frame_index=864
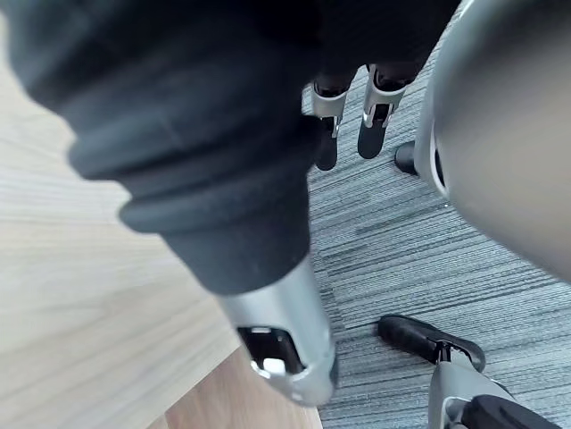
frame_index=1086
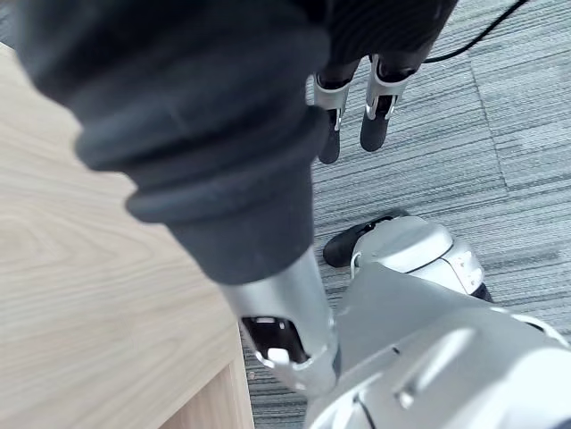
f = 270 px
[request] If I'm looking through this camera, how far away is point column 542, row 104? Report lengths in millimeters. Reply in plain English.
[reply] Point column 542, row 104 appears at a camera distance of 477 millimetres.
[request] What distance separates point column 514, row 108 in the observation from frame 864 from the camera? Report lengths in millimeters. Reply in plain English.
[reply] From where the picture was taken, point column 514, row 108 in the observation from frame 864 is about 96 millimetres away.
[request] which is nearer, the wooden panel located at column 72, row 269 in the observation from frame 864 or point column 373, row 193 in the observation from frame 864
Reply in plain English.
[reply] Between the wooden panel located at column 72, row 269 in the observation from frame 864 and point column 373, row 193 in the observation from frame 864, the one that comes first in depth is the wooden panel located at column 72, row 269 in the observation from frame 864.
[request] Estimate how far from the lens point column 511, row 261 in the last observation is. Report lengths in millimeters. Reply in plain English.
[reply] Point column 511, row 261 in the last observation sits 489 millimetres from the camera.
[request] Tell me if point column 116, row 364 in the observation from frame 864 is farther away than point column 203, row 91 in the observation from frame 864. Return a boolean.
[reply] true
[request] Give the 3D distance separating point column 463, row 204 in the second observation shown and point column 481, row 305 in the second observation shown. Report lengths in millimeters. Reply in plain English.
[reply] The vector from point column 463, row 204 in the second observation shown to point column 481, row 305 in the second observation shown has a length of 447 millimetres.
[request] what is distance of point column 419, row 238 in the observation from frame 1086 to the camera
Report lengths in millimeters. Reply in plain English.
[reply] From the lens, point column 419, row 238 in the observation from frame 1086 is about 283 millimetres away.
